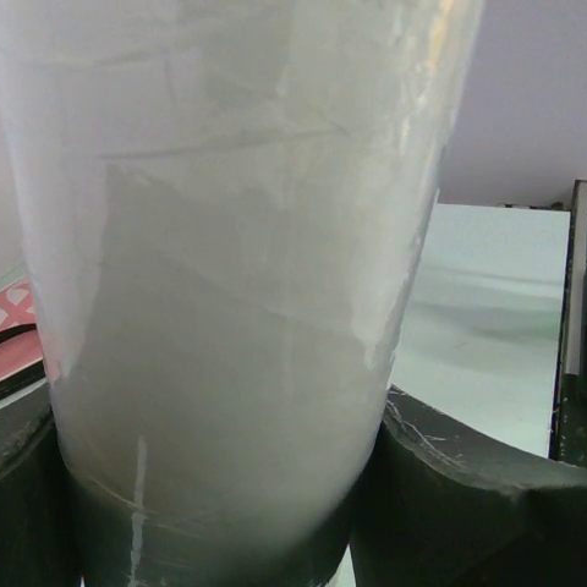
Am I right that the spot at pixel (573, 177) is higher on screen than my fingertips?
yes
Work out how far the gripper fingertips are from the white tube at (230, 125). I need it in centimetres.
about 10.2 cm
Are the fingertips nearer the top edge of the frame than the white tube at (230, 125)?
no
